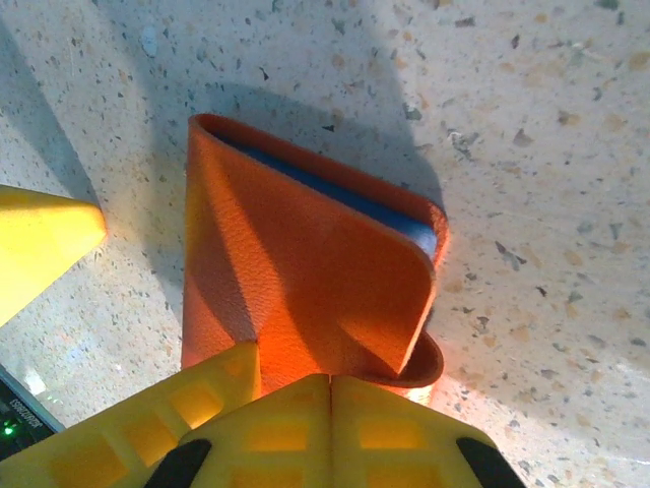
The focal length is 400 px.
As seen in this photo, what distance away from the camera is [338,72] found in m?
0.085

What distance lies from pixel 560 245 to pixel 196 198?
8.4 centimetres

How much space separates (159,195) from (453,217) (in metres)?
0.099

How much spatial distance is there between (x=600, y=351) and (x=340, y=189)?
0.062 meters

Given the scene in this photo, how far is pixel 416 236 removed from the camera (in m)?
0.083

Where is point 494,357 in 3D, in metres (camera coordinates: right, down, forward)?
(0.037, 0.024, 0.088)

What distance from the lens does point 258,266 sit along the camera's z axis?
0.100 meters

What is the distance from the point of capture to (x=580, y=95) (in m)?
0.064

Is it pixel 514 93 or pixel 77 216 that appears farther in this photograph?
pixel 77 216

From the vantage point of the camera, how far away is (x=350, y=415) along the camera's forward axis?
0.071 metres

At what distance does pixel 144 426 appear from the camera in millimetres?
79

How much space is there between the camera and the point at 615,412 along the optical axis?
0.078 meters

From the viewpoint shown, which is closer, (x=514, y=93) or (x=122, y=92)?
(x=514, y=93)

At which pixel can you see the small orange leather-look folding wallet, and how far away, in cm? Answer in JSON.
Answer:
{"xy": [305, 275], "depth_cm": 9.4}

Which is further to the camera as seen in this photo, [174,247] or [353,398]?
[174,247]

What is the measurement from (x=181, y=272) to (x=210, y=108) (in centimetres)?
6.3

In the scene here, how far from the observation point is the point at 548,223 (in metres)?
0.073

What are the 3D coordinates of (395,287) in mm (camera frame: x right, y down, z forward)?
(15, 8, 84)
